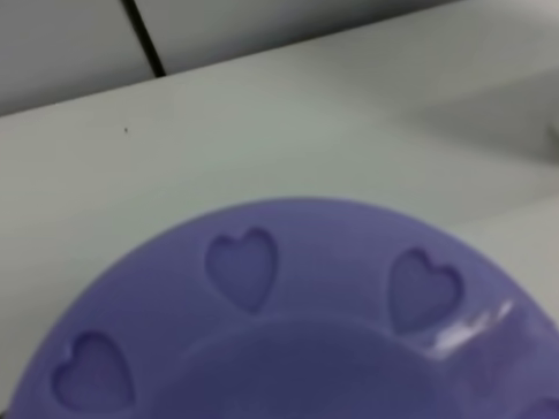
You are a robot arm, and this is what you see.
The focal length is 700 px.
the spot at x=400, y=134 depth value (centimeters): 20.2
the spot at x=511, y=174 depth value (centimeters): 19.0
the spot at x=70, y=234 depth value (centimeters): 19.6
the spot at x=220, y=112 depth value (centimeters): 21.4
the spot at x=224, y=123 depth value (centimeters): 21.1
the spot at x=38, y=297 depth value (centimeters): 18.9
